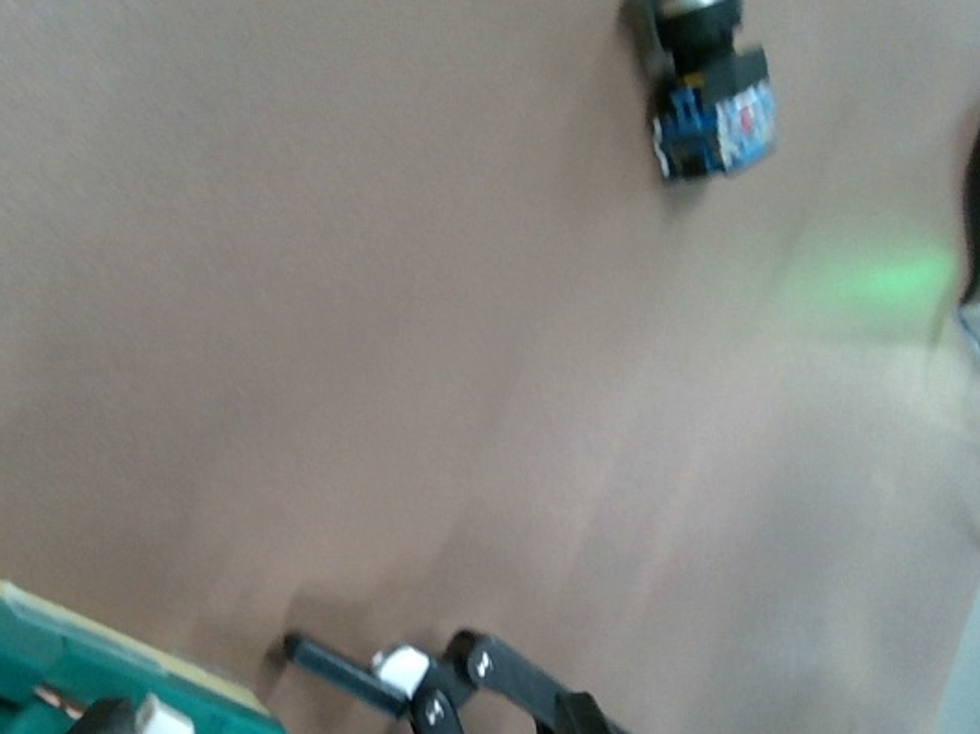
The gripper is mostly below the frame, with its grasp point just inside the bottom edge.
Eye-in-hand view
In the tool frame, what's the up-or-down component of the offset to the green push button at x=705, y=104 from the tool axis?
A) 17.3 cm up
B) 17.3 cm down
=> A
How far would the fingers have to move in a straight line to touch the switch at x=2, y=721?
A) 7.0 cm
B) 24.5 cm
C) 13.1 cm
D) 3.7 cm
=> A
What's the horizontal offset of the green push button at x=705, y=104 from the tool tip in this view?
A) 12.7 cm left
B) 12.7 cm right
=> B
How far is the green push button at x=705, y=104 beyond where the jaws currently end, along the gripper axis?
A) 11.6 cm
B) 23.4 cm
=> A
